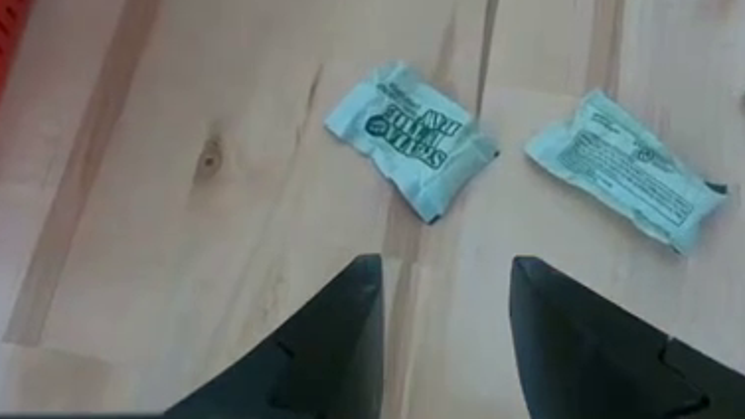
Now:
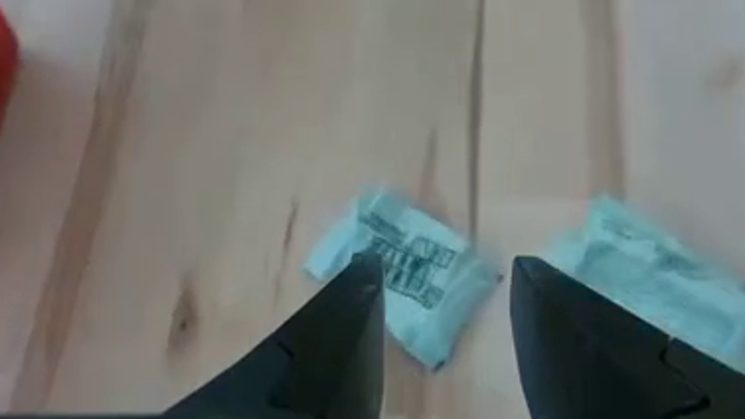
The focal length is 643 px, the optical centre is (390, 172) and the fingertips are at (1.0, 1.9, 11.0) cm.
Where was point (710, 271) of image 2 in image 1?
[679, 166]
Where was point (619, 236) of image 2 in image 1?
[606, 128]
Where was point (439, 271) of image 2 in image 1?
[445, 138]
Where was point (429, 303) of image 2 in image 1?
[434, 164]
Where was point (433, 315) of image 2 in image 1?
[436, 175]
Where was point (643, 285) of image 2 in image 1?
[621, 171]
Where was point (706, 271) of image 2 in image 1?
[676, 165]
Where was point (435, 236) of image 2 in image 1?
[445, 110]
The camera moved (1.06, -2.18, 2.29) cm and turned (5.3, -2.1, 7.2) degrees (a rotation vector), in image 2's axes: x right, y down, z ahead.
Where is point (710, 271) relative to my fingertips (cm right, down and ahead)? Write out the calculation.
Same point in image 1: (679, 166)
Lens distortion: small
Without the rotation = (679, 166) rotated by (-5.3, 2.1, -7.2) degrees = (709, 187)
Disparity in y = 187 - 271 = -84 px
Pixels from centre = 187 - 172 = 15 px
Depth = (focal length * move down - pixels from centre * move ahead) / disparity = (643 * (-2.18) - 15 * 2.29) / (-84) = (-1401.74 - 34.35) / (-84) = -1436.09 / (-84) = 17.1 cm
Right of the camera = (x - centre x) * depth / focal length = (710 - 390) * 17.1 / 643 = 8.5 cm
Down from the camera = (y - centre y) * depth / focal length = (271 - 172) * 17.1 / 643 = 2.6 cm
Offset = (right, down, depth) - fingertips = (8.5, 2.6, 17.1) - (1.0, 1.9, 11.0) = (7.5, 0.7, 6.1) cm
If I closed now, would that point be between the fingertips? no
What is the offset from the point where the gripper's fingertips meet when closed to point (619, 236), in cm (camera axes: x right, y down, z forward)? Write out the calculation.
Same point in image 1: (606, 128)
Lens distortion: small
Without the rotation = (606, 128) rotated by (-5.3, 2.1, -7.2) degrees = (628, 159)
Disparity in y = 159 - 236 = -77 px
Pixels from centre = 159 - 172 = -13 px
Depth = (focal length * move down - pixels from centre * move ahead) / disparity = (643 * (-2.18) - (-13) * 2.29) / (-77) = (-1401.74 - (-29.77)) / (-77) = -1371.97 / (-77) = 17.8 cm
Right of the camera = (x - centre x) * depth / focal length = (619 - 390) * 17.8 / 643 = 6.3 cm
Down from the camera = (y - centre y) * depth / focal length = (236 - 172) * 17.8 / 643 = 1.8 cm
Offset = (right, down, depth) - fingertips = (6.3, 1.8, 17.8) - (1.0, 1.9, 11.0) = (5.3, -0.1, 6.8) cm
If I closed now, would that point be between the fingertips? no
